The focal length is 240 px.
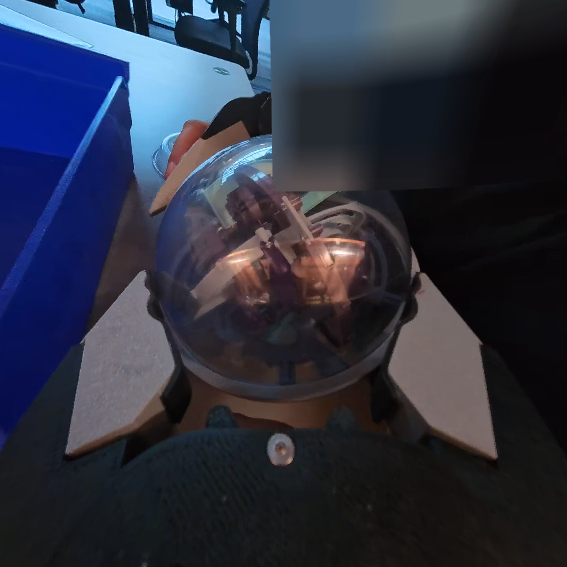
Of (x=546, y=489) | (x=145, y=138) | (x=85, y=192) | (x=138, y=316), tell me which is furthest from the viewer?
(x=145, y=138)

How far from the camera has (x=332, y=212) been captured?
111 millimetres

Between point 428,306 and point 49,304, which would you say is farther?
point 49,304

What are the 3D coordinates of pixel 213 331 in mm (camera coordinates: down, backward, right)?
(22, -108, -32)

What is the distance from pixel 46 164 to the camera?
24.9cm

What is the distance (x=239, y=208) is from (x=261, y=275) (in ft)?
0.112

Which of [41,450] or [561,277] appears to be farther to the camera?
[561,277]

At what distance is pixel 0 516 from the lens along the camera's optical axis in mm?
44

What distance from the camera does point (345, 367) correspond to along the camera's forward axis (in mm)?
109

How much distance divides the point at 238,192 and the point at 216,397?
0.149 meters

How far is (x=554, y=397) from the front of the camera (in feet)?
0.586

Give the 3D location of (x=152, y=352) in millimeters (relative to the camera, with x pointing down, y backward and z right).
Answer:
(22, -76, -42)

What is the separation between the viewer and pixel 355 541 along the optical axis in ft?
0.127

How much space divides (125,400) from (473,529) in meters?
0.078

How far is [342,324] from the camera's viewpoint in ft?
0.348

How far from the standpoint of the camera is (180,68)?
47.9cm

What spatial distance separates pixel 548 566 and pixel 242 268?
10.5cm
